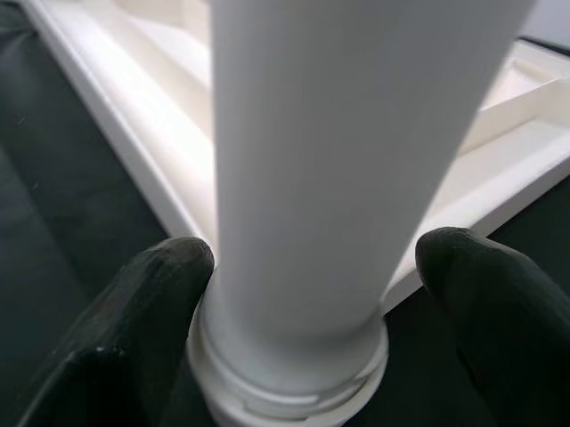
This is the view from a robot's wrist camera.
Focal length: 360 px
Operator: In this picture, how far from the camera is the point at (202, 366)? [millimetres]
Robot: 83mm
Operator: How far is it from the point at (248, 264) over to the point at (112, 44)? [millimetres]
Robot: 262mm
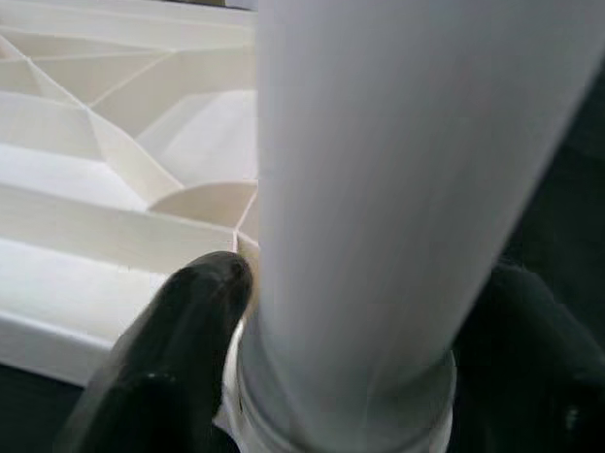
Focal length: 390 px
Operator: In this picture, how far from the camera is the point at (257, 334)? [millimetres]
Robot: 73mm
Operator: How far is it from the point at (104, 190) over to the point at (471, 308)? [millimetres]
Robot: 170mm
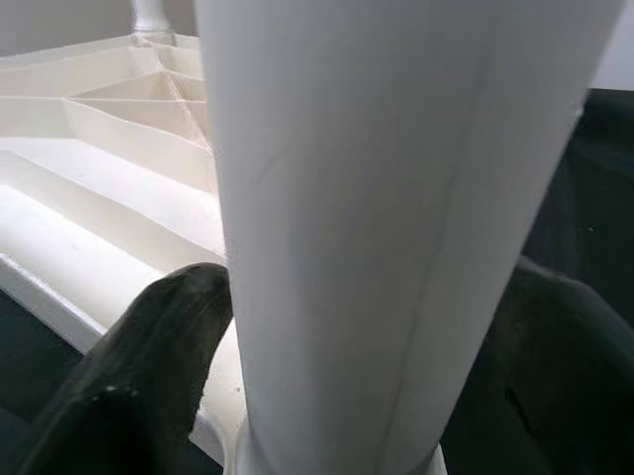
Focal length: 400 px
Operator: In this picture, how far from the camera is the point at (414, 427)? [millimetres]
Robot: 64mm
Operator: How far is it from the point at (414, 427) over to the point at (294, 411)? [millimetres]
Robot: 19mm
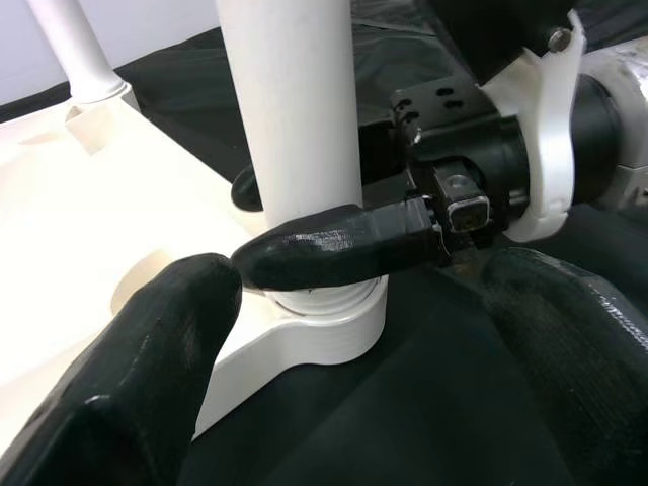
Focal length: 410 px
Operator: In this picture, how far from the camera is the point at (178, 368)? [millimetres]
Robot: 68mm
Operator: How far is it from the point at (556, 438) over to the point at (429, 168)? [millimetres]
Robot: 79mm
